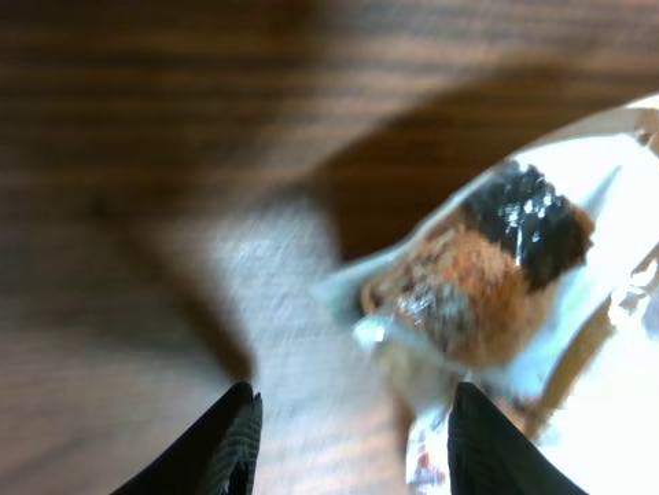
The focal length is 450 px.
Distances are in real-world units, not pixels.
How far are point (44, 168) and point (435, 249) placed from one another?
0.064 metres

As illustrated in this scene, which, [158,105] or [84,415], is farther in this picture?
[84,415]

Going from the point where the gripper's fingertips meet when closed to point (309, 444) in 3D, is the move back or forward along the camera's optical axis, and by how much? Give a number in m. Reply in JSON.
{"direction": "forward", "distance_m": 0.025}

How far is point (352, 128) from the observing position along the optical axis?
0.220 feet

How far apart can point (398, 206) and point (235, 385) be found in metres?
0.049

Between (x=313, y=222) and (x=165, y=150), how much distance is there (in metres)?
0.026

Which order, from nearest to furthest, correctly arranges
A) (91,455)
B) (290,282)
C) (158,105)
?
(158,105) < (290,282) < (91,455)

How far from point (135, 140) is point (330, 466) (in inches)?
4.15

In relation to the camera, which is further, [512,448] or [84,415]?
[84,415]

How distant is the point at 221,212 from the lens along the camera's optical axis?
72 mm

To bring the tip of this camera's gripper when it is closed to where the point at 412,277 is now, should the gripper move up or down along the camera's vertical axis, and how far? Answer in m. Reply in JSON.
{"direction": "up", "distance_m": 0.028}

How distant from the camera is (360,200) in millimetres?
75

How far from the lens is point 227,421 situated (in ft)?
0.246

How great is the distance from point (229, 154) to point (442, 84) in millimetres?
33

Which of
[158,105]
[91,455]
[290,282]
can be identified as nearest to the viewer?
[158,105]

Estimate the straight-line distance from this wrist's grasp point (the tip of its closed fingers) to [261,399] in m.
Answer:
0.019

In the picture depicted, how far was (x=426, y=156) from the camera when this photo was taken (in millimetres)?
72

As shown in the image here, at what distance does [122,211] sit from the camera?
69 millimetres

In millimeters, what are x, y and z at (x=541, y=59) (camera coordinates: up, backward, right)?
(28, -65, 32)

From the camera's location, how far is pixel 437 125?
2.73 inches

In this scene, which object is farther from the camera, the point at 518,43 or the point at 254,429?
the point at 254,429

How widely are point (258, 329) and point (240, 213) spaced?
0.028m

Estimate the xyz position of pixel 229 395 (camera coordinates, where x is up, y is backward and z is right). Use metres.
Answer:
(-0.028, -0.086, -0.019)

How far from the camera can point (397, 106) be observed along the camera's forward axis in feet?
0.217

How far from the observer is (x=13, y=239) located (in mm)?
69

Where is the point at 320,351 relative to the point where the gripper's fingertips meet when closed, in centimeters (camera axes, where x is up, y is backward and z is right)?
(1.1, -0.3, -0.5)

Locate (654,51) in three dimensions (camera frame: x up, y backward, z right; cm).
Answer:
(3.1, -6.7, 5.1)
